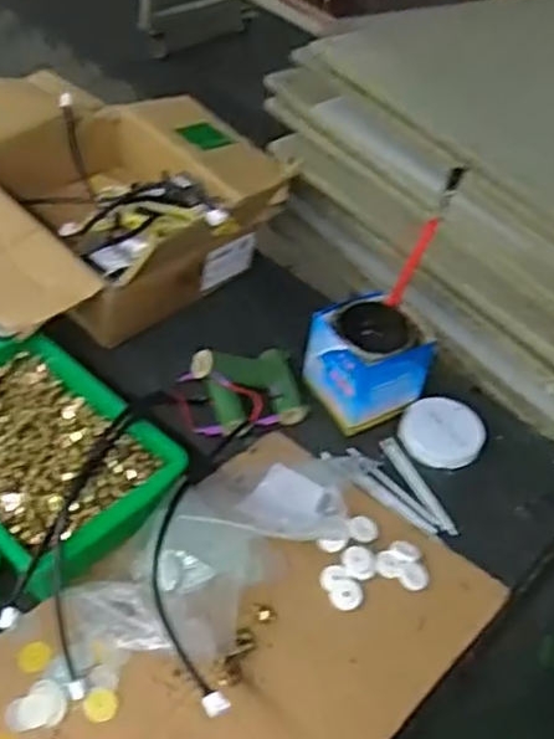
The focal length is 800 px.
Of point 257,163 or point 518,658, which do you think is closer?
point 257,163

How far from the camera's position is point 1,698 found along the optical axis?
609 millimetres

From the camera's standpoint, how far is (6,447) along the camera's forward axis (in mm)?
735

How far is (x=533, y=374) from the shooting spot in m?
0.919

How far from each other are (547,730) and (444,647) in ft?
2.974

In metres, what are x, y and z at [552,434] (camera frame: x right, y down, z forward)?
(0.310, 0.074, 0.908)

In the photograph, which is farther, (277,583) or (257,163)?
(257,163)

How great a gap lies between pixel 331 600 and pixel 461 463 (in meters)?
0.223

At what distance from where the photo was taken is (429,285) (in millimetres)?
962

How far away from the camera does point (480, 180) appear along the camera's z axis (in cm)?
87.3

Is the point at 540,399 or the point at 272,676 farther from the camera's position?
the point at 540,399

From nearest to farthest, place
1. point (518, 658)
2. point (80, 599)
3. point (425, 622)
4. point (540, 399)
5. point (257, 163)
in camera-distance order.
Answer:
point (80, 599) → point (425, 622) → point (540, 399) → point (257, 163) → point (518, 658)

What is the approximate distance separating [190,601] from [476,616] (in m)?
0.267

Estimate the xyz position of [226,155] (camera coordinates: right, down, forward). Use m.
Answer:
(-0.064, -0.268, 1.025)

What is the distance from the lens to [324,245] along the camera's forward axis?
1094mm

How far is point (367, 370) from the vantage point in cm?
80.8

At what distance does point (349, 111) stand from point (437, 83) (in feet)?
0.467

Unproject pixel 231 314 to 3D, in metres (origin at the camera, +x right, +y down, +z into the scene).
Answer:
(-0.055, -0.065, 0.968)

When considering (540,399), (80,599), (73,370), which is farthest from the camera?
(540,399)

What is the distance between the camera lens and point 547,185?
0.987m

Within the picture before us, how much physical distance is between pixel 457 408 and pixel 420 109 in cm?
41.1

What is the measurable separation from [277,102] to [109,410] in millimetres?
521

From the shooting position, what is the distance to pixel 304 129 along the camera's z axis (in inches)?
41.43
